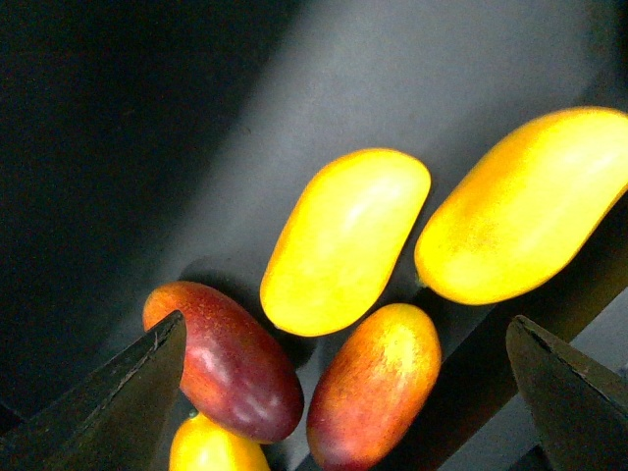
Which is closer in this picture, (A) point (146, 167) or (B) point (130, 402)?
(B) point (130, 402)

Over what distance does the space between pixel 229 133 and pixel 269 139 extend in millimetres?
25

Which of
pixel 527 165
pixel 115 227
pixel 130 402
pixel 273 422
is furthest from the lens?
pixel 115 227

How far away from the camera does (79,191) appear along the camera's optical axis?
10.07 inches

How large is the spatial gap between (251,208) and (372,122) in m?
0.09

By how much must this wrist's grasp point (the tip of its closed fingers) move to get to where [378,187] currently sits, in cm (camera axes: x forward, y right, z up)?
(7.9, 2.1, 4.6)

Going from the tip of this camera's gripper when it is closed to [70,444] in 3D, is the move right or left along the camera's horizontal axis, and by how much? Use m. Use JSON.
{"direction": "left", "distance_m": 0.045}

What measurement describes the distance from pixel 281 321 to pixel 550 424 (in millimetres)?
138

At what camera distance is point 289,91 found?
217mm

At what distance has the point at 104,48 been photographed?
23.3cm

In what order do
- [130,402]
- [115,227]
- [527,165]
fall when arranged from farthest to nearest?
[115,227] → [527,165] → [130,402]

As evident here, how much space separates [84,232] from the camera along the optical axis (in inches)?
10.26

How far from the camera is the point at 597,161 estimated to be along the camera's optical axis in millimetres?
146

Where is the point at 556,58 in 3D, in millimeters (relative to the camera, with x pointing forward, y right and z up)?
(190, 119, 89)

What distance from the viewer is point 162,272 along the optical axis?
0.839ft

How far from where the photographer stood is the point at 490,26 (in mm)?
192

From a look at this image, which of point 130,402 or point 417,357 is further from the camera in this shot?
point 417,357

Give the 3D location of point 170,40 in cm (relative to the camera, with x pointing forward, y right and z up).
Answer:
(22.4, -8.3, 11.5)

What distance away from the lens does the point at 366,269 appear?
0.19 meters

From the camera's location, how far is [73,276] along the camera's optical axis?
270 millimetres

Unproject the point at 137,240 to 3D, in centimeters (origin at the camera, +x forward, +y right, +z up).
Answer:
(25.4, -11.5, -0.1)

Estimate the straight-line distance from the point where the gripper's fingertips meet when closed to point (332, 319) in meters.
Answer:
0.10

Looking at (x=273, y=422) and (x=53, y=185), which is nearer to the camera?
(x=273, y=422)

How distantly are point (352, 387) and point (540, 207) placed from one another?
0.12m

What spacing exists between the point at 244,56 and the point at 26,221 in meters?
0.19

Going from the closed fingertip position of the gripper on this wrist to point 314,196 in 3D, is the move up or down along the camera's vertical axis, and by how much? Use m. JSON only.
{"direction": "up", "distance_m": 0.044}

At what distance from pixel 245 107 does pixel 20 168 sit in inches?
6.58
